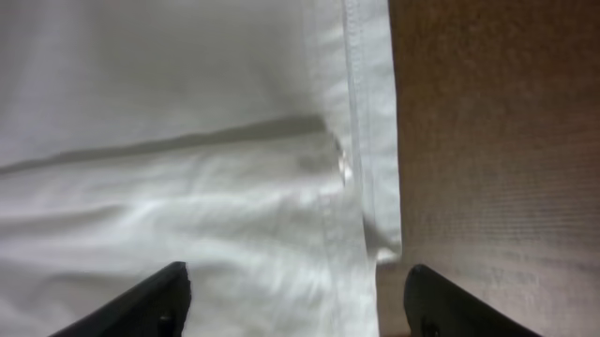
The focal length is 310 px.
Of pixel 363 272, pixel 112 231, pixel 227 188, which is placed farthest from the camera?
pixel 112 231

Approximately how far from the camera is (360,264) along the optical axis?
0.480 ft

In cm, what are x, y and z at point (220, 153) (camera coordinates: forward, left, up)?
(17.0, 4.3, 0.8)

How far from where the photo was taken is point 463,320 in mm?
64

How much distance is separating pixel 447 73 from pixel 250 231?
0.13 meters

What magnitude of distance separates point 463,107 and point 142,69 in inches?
6.86

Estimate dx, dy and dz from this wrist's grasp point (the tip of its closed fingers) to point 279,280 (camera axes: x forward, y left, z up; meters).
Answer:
(0.068, 0.009, -0.026)

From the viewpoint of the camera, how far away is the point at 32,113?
19.4cm

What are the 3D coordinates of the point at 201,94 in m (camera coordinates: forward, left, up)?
(0.170, 0.054, 0.041)

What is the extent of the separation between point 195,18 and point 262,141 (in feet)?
0.25

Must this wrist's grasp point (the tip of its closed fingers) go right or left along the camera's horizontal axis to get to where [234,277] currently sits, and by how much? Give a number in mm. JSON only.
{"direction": "left", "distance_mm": 35}

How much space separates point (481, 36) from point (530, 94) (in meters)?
0.04

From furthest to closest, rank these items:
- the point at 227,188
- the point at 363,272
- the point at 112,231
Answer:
the point at 112,231
the point at 227,188
the point at 363,272

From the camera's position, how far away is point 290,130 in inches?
6.47

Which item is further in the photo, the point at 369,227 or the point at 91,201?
the point at 91,201

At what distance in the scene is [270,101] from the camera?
0.536 feet

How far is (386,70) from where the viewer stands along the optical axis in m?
0.15

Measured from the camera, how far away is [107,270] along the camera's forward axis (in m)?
0.20

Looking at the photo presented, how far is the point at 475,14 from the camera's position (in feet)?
0.45

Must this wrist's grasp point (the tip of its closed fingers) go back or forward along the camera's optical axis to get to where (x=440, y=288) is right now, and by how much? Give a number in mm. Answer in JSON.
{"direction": "back", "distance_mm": 20}

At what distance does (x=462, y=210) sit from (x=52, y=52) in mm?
253

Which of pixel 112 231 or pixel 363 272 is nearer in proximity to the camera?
pixel 363 272

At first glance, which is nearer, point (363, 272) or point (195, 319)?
point (363, 272)

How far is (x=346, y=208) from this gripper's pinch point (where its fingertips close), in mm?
64

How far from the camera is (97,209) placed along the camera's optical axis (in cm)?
19.7

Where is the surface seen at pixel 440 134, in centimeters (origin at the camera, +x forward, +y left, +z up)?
(15.0, -7.1, 1.6)

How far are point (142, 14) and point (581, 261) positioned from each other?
0.26m
